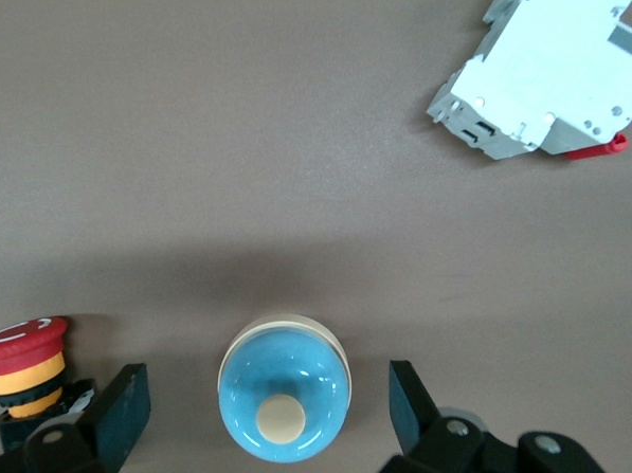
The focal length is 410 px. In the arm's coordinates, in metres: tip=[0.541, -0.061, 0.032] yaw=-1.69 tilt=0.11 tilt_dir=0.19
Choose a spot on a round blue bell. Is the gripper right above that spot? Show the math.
Round blue bell: at (284, 390)
Going straight down, the gripper lands at: (270, 362)
Gap right in the image ≈ 0.006 m
Gap up in the image ≈ -0.010 m
Image right, in the arm's axes = (cos(yaw), sin(yaw)) = (cos(-1.69), sin(-1.69)) = (-0.119, -0.993)
Image up, in the arm's axes = (-sin(yaw), cos(yaw)) = (0.993, -0.119)
Move = gap right · image right + gap up · image up = 0.006 · (-0.119, -0.993) + (-0.010) · (0.993, -0.119) = (-0.011, -0.005) m
Target = tip + move = (0.541, -0.061) + (-0.011, -0.005) = (0.530, -0.066) m
Length of the move = √((-0.011)² + (-0.005)²) = 0.012 m
Lined up (within 0.02 m)? 0.012 < 0.02, so yes
